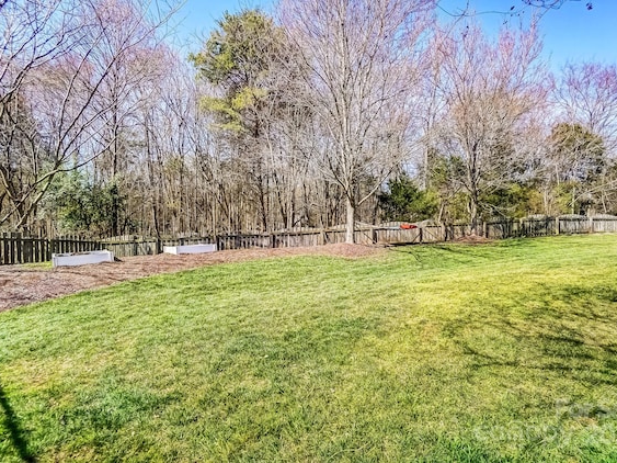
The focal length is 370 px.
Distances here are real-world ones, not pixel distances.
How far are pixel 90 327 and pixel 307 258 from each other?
555cm

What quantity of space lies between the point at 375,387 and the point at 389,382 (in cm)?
15

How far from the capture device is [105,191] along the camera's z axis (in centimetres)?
1443

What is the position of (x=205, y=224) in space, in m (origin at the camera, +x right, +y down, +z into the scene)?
(-5.07, -0.35, 18.51)

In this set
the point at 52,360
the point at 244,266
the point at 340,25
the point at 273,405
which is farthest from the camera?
the point at 340,25

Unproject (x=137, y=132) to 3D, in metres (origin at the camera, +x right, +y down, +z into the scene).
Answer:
(-7.49, -4.35, 16.54)

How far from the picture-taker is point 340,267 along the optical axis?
8.45 metres

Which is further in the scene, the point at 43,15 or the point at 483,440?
the point at 43,15

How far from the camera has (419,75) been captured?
36.2 feet

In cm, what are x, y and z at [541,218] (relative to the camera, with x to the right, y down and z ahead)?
(1023, -55, 1607)

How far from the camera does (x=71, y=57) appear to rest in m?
9.39

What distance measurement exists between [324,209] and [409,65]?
8.78 m

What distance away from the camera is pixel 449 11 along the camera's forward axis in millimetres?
2806

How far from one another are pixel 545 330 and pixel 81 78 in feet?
39.6

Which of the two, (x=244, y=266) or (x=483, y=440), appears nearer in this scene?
(x=483, y=440)

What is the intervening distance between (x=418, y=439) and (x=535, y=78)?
53.5ft

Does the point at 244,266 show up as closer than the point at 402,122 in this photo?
Yes

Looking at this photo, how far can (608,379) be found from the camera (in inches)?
115

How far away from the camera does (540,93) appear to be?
598 inches

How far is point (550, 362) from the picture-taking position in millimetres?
3223

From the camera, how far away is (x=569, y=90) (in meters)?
19.7

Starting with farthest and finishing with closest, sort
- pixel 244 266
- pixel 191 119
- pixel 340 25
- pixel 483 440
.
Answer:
pixel 191 119
pixel 340 25
pixel 244 266
pixel 483 440

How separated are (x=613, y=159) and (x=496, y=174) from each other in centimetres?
927
